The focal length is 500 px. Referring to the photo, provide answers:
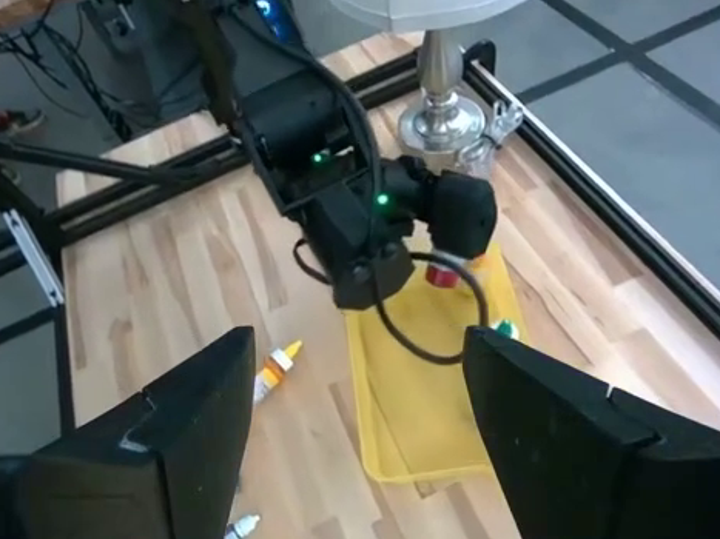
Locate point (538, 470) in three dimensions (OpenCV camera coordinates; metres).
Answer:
(0.029, 0.033, 0.083)

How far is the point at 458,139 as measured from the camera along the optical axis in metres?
0.72

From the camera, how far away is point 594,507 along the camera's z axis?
0.230 feet

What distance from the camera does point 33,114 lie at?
2.23 meters

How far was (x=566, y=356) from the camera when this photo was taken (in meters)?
0.57

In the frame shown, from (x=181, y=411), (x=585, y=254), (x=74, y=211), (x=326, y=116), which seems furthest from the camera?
(x=74, y=211)

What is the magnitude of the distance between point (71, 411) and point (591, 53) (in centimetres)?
222.7

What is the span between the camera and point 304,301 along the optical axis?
0.66 m

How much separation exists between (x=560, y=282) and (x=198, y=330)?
46.7 cm

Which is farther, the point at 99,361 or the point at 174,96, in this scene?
the point at 174,96

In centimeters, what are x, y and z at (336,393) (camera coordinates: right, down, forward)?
(-2.8, 14.6, 58.8)

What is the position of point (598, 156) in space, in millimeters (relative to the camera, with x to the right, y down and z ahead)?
(825, -393, 1789)

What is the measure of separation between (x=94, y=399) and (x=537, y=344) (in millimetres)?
558

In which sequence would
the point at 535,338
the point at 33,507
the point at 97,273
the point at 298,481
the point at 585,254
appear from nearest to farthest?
the point at 33,507
the point at 298,481
the point at 535,338
the point at 585,254
the point at 97,273

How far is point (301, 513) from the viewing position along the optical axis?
0.52 meters

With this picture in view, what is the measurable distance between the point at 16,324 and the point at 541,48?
7.783ft

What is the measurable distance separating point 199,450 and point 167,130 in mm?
937

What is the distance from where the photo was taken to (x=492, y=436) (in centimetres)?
9.9

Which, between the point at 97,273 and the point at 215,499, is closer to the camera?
the point at 215,499

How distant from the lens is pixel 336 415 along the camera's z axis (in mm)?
575

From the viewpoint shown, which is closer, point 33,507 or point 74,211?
point 33,507

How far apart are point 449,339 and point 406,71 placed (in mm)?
492

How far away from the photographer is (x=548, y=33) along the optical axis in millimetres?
2187
